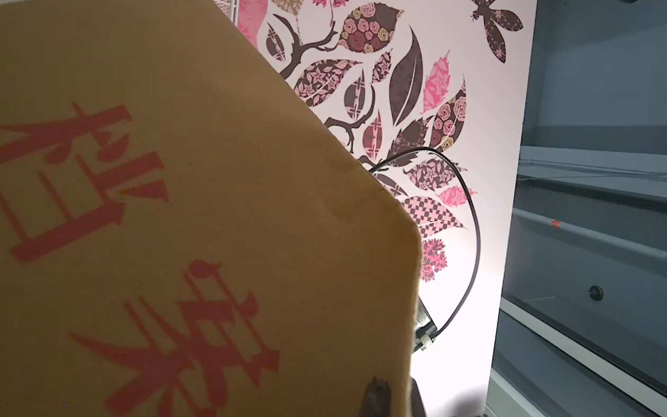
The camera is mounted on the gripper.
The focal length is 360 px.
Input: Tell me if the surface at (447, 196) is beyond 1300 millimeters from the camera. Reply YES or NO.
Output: NO
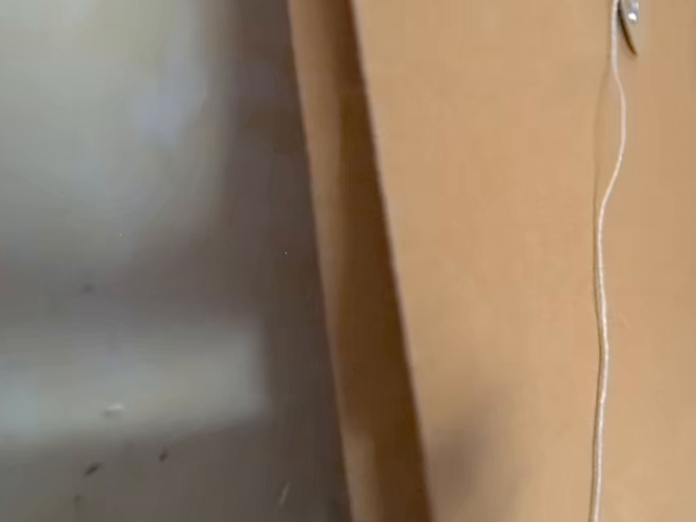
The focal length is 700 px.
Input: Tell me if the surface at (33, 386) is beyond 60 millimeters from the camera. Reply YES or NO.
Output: YES
